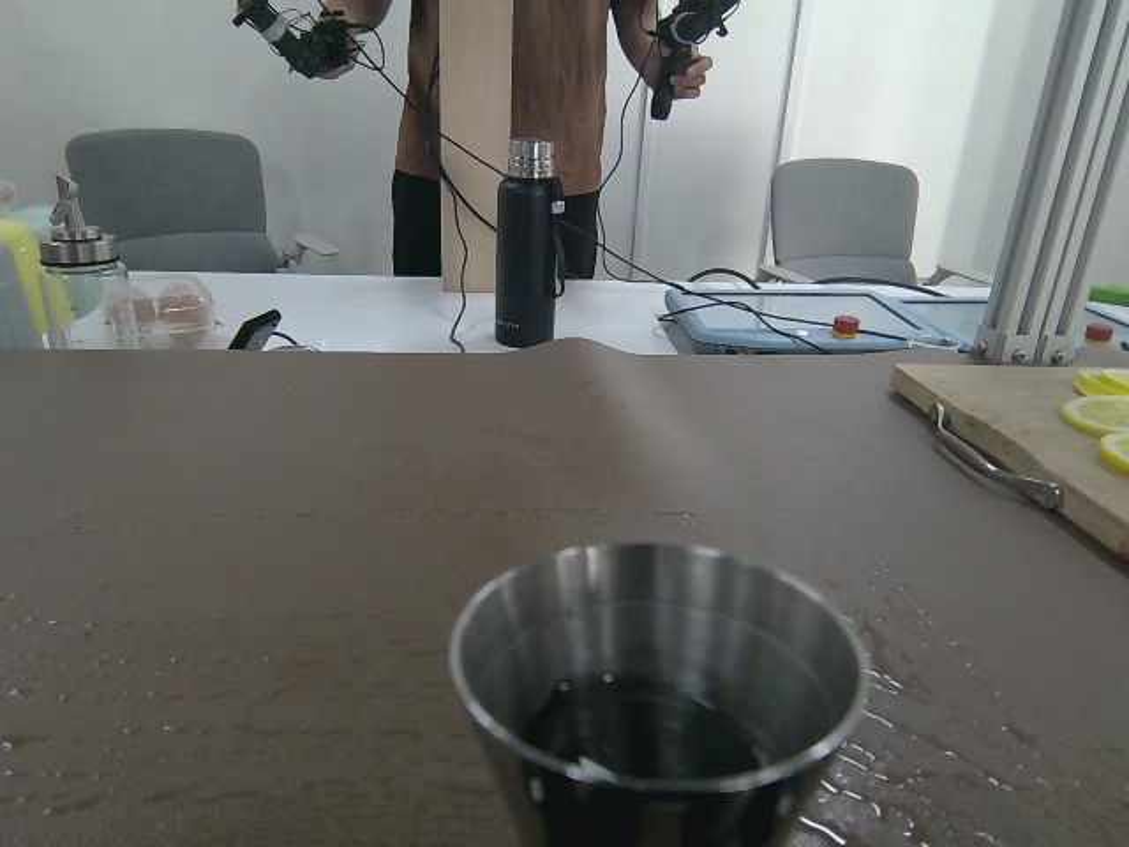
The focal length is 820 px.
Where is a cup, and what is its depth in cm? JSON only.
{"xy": [660, 696], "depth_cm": 22.1}
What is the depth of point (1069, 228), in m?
0.579
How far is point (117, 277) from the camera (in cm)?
61.5
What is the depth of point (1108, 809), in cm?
23.9
